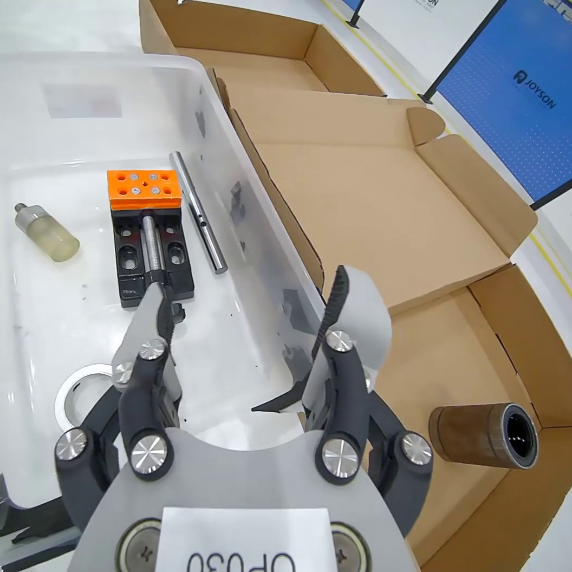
Right or left? Which way must the orange end block at 131,189 be moved for it to appear horizontally centred in the photo?

Right.

Horizontal direction for moving the cardboard box at 363,179 to the orange end block at 131,189? (left/right)

Left.

